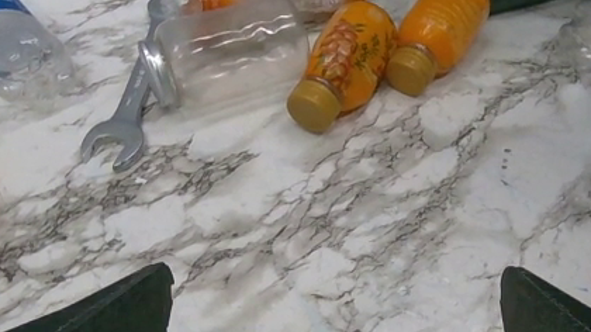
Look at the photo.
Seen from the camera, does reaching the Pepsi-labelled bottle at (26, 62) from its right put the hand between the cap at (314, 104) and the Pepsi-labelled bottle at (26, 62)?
yes
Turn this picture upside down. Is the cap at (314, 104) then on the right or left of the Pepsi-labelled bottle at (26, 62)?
left
